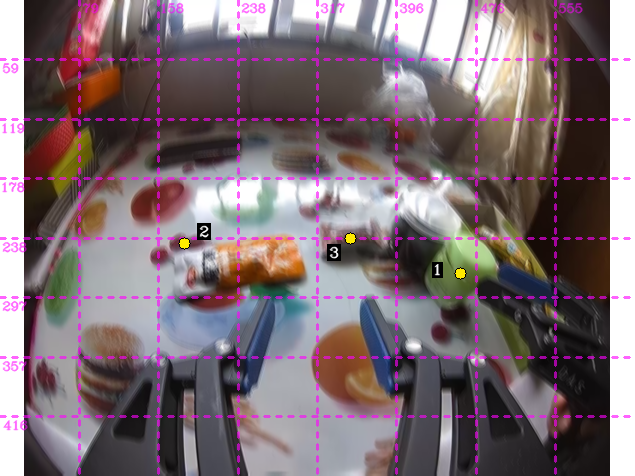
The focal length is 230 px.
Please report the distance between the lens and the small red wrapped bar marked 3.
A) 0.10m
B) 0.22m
B) 0.22m
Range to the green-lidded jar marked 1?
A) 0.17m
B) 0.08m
A) 0.17m
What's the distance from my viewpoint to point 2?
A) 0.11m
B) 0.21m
B) 0.21m
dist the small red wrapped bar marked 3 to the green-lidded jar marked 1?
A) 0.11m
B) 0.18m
A) 0.11m
